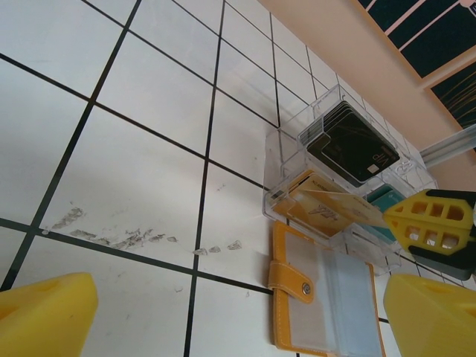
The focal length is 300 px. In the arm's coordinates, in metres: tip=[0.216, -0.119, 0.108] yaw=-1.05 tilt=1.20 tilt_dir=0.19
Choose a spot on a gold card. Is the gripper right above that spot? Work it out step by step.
Gold card: pixel (335, 207)
Where the gripper would land: (118, 326)
Error right in the image ~ 0.168 m
Error up in the image ~ 0.117 m
Image right, in the arm's axes = (cos(yaw), sin(yaw)) = (cos(-1.05), sin(-1.05)) = (0.498, -0.867)
Image up, in the arm's axes = (-sin(yaw), cos(yaw)) = (0.867, 0.498)
Move = error right * image right + error up * image up = 0.168 * (0.498, -0.867) + 0.117 * (0.867, 0.498) = (0.185, -0.087) m
Target = tip + move = (0.216, -0.119) + (0.185, -0.087) = (0.401, -0.206) m
Length of the move = sqrt(0.185**2 + (-0.087)**2) = 0.204 m
Lined up (within 0.02 m)? 0.204 >= 0.02, so no
